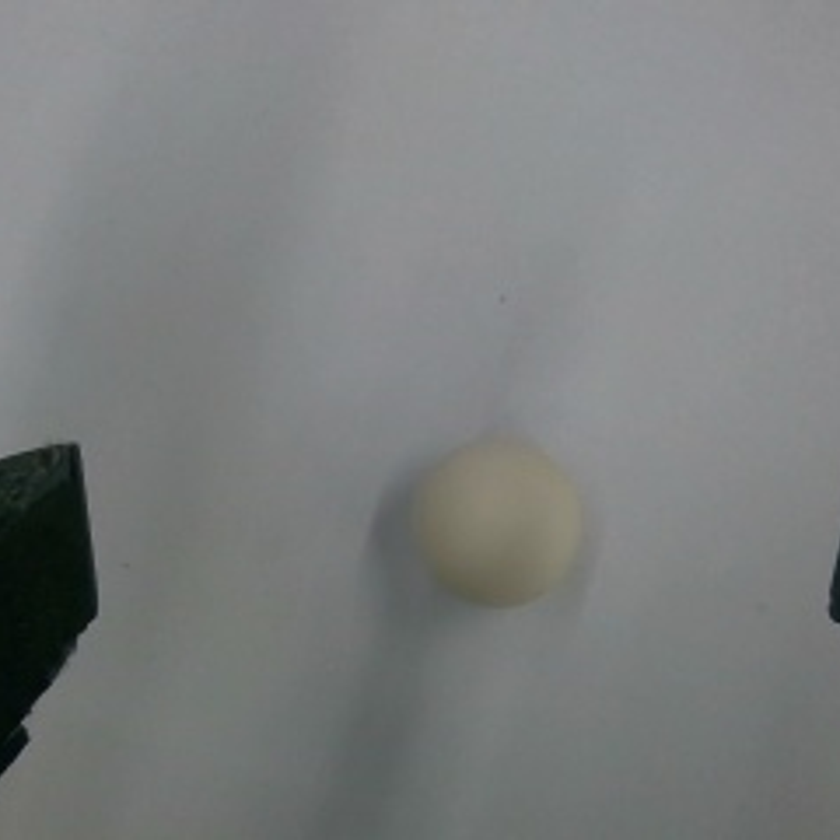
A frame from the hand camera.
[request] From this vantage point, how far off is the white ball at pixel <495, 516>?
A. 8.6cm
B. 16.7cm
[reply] B
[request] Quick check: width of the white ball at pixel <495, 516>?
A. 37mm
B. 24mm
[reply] A
